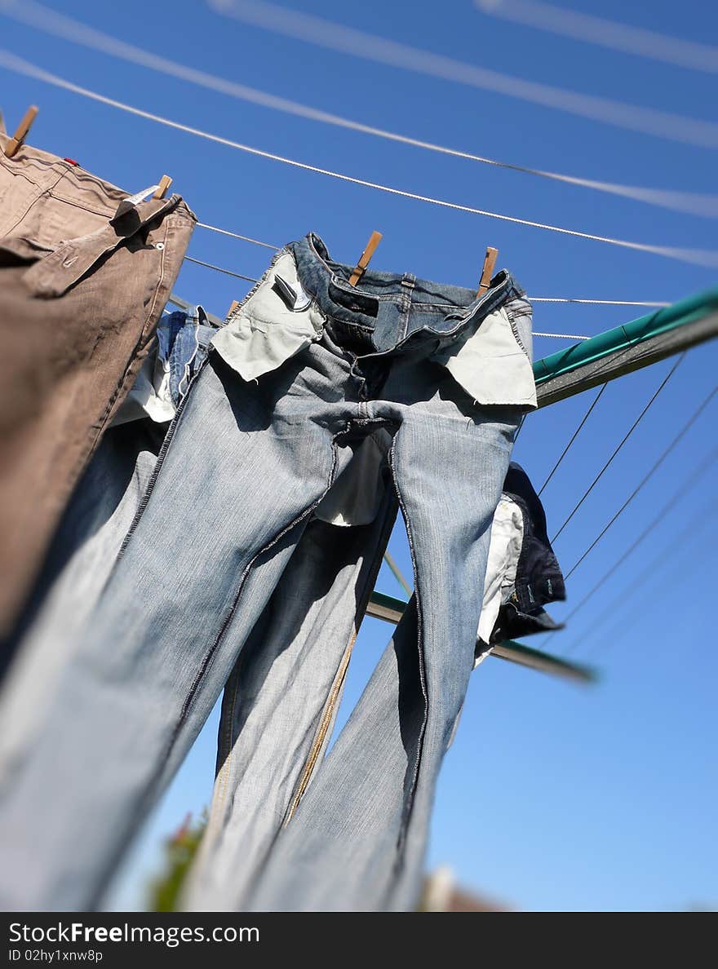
Using depth, how far is the denim waistband at column 393, row 298 from the green metal arm at column 500, row 650? -> They're about 0.84 m apart.
I'm curious how long the denim waistband at column 393, row 298 is. -> Around 0.39 m long.
For a 0.02 m opening, is the green metal arm at column 500, row 650 narrow enough? Answer yes or no. -> no
